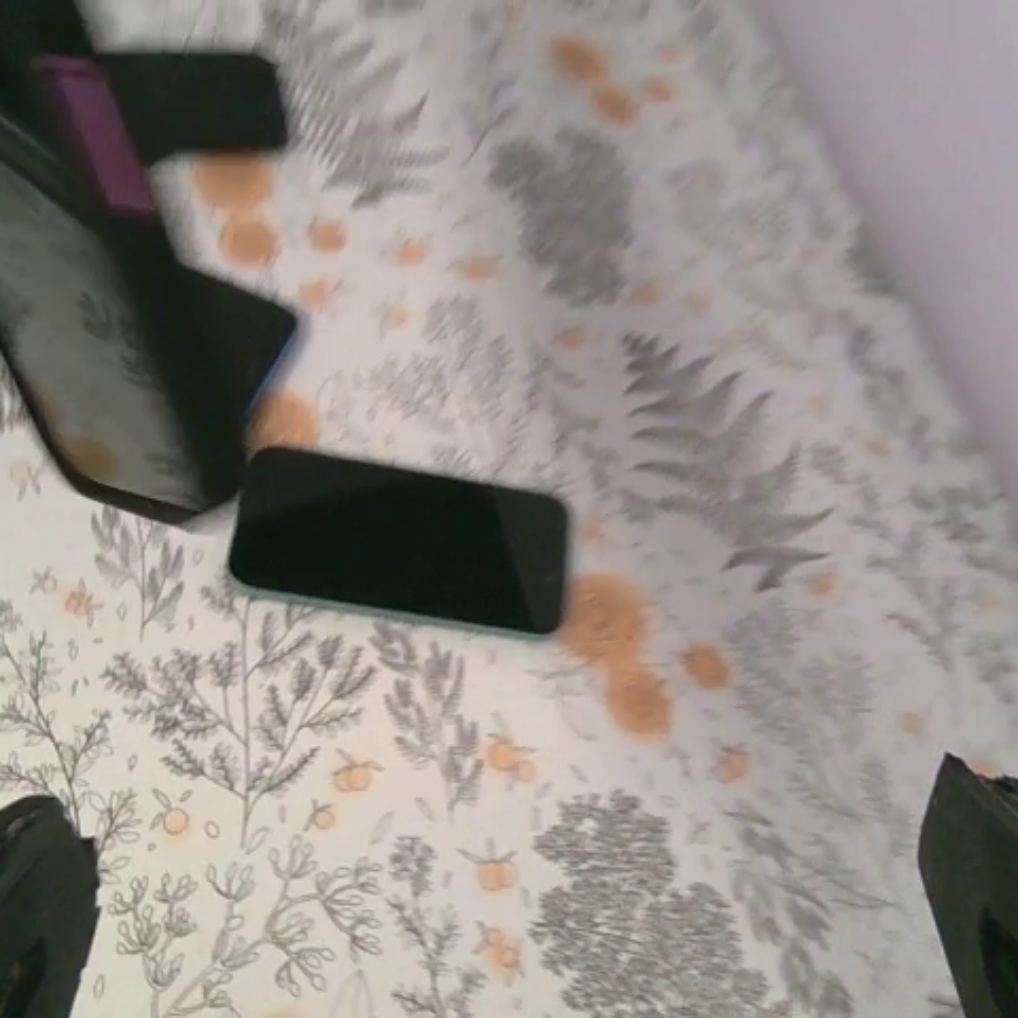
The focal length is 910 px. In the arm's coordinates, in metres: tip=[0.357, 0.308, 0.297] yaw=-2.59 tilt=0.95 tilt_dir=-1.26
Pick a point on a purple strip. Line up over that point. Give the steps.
Purple strip: at (77, 85)
Spot straight below the gripper: (308, 936)
Offset right in the image ≈ -0.059 m
Offset up in the image ≈ 0.080 m
Image right, in the arm's axes = (cos(yaw), sin(yaw)) = (cos(-2.59), sin(-2.59)) = (-0.852, -0.524)
Image up, in the arm's axes = (-sin(yaw), cos(yaw)) = (0.524, -0.852)
Move = offset right × image right + offset up × image up = -0.059 × (-0.852, -0.524) + 0.080 × (0.524, -0.852) = (0.092, -0.037) m
New position = tip + move = (0.357, 0.308) + (0.092, -0.037) = (0.449, 0.271) m
Length of the move = √(0.092² + (-0.037)²) = 0.099 m
Lined up to begin with (within 0.02 m)? 0.099 ≥ 0.02, so no
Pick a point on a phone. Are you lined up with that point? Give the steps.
Phone: at (382, 539)
Spot straight below the gripper: (308, 936)
Offset right in the image ≈ 0.015 m
Offset up in the image ≈ 0.158 m
Image right, in the arm's axes = (cos(yaw), sin(yaw)) = (cos(-2.59), sin(-2.59)) = (-0.852, -0.524)
Image up, in the arm's axes = (-sin(yaw), cos(yaw)) = (0.524, -0.852)
Move = offset right × image right + offset up × image up = 0.015 × (-0.852, -0.524) + 0.158 × (0.524, -0.852) = (0.070, -0.142) m
New position = tip + move = (0.357, 0.308) + (0.070, -0.142) = (0.427, 0.166) m
Length of the move = √(0.070² + (-0.142)²) = 0.158 m
Lined up (within 0.02 m)? 0.158 ≥ 0.02, so no
